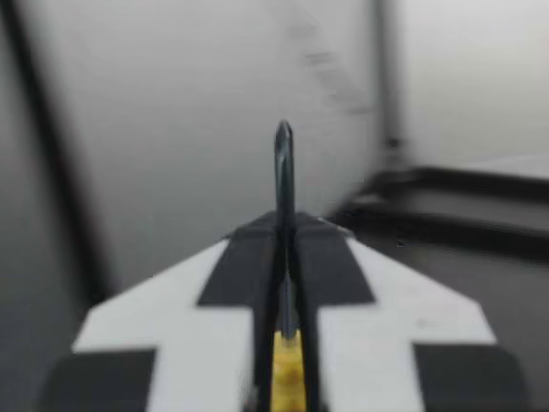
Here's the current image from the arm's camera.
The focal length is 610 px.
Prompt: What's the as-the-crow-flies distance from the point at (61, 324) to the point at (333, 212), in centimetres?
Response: 41.2 cm

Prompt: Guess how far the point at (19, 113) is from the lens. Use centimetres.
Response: 40.3 cm

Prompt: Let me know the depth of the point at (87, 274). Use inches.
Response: 18.8 in

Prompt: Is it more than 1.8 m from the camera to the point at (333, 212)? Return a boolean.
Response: false

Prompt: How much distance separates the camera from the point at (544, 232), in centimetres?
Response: 67.2 cm

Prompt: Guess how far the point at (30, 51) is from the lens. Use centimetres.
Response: 40.2 cm

